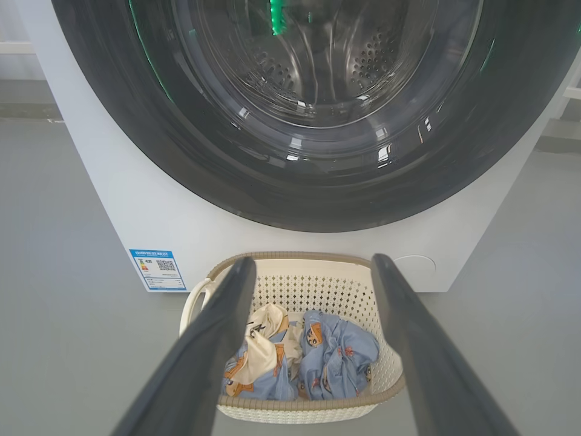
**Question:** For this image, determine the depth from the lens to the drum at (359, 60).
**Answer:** It's 34.3 centimetres away.

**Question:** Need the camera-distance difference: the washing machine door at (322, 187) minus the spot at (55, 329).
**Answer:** -15.1 centimetres.

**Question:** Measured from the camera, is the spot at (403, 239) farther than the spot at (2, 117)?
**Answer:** nope

